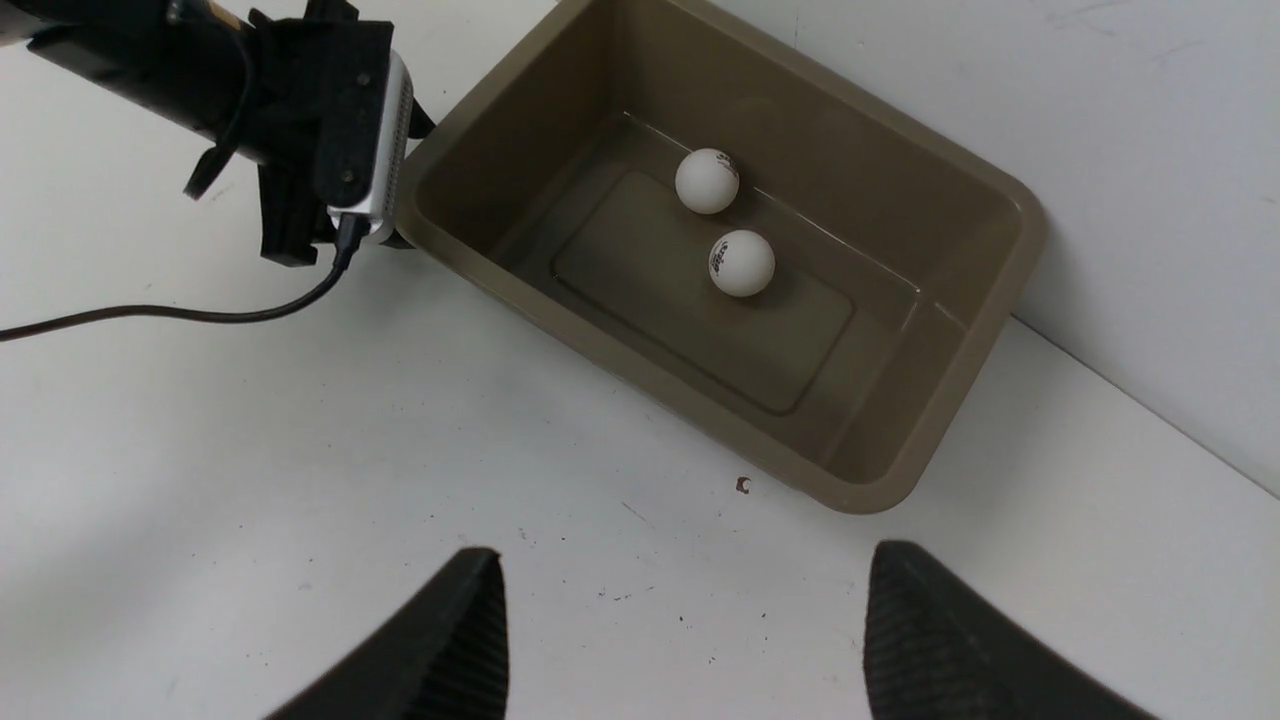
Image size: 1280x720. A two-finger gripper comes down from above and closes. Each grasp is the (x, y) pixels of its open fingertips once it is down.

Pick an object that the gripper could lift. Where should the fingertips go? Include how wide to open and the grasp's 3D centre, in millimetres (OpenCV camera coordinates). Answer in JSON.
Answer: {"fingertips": [[691, 259], [781, 294]], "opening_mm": 60, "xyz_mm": [48, -63, 568]}

